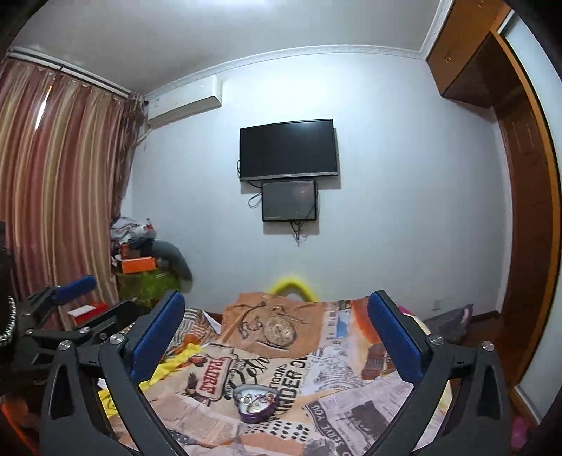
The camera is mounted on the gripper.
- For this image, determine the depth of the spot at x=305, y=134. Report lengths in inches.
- About 57.7 in.
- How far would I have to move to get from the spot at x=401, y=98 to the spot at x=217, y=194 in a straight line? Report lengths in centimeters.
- 175.9 cm
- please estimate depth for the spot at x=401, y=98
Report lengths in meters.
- Roughly 1.311 m from the viewpoint.
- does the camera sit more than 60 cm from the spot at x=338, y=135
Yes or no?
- yes
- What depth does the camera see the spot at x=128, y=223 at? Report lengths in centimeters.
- 178.6 cm.
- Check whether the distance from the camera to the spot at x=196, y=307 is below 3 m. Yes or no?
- yes
